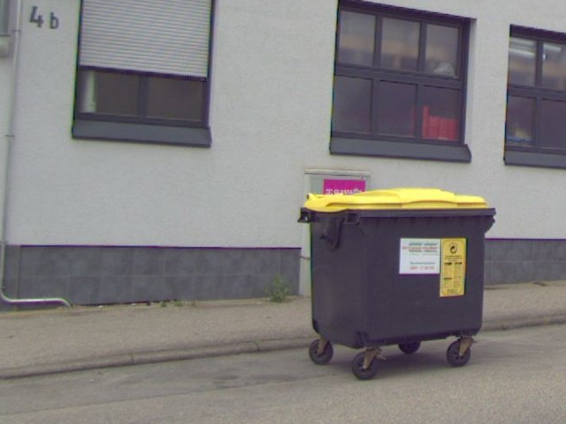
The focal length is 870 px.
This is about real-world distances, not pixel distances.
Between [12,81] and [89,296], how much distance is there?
223 centimetres

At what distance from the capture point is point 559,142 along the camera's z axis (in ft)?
37.8

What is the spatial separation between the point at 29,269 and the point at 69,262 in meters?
0.37

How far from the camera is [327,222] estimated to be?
653 cm

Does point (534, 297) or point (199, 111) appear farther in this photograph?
point (199, 111)

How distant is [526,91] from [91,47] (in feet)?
18.0

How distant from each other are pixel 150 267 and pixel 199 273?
1.70 ft

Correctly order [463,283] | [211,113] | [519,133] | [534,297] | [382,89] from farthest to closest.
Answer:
[519,133]
[382,89]
[211,113]
[534,297]
[463,283]

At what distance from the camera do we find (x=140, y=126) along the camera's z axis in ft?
32.2

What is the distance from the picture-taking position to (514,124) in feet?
38.0

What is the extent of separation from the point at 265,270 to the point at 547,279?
357cm

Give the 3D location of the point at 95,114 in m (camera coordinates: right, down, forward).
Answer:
(-1.88, -0.99, 9.72)

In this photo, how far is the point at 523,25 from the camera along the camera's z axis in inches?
445

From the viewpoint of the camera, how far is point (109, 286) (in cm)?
982

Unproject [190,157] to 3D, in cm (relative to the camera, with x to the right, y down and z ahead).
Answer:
(-95, -58, 994)

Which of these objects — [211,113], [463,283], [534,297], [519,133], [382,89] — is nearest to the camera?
[463,283]

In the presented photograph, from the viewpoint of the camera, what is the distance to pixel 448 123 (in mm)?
11140

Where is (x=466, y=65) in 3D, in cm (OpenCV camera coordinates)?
(233, -181, 1090)

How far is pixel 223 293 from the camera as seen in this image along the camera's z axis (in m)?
10.1

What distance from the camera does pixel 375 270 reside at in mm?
6299

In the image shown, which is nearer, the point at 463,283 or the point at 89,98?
the point at 463,283

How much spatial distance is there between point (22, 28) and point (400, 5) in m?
4.23
